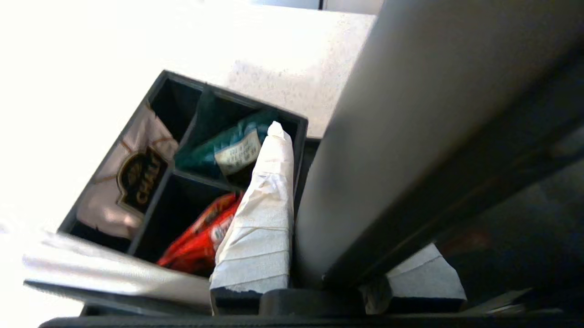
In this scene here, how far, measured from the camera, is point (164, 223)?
0.19 m

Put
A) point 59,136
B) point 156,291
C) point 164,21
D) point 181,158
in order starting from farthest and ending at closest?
point 164,21, point 59,136, point 181,158, point 156,291

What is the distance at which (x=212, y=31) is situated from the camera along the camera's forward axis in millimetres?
361

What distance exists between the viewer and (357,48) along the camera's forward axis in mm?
370

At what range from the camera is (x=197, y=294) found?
0.16 m

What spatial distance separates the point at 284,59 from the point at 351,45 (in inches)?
3.65

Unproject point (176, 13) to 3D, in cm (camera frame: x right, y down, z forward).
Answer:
(-15.4, -19.9, 37.7)

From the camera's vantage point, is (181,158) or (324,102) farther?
(324,102)

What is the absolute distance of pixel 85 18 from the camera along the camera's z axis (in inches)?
13.94

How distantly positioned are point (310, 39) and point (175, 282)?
12.49 inches

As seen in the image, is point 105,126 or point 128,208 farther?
point 105,126

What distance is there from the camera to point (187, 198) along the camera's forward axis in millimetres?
206

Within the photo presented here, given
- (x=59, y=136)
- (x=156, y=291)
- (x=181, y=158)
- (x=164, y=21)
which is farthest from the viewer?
(x=164, y=21)

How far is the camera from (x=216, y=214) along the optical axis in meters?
0.19

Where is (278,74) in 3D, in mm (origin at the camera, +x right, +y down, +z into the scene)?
(-17, -103, 329)

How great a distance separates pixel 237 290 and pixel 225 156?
149 mm

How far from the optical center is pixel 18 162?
0.24 metres

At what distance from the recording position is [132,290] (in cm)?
14.7

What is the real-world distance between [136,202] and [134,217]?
10 mm

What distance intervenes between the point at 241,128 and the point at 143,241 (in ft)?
0.31

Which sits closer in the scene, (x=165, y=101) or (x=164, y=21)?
(x=165, y=101)

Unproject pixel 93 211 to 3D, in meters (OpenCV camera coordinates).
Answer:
(-0.113, 0.026, 0.163)

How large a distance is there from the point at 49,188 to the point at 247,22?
0.28m
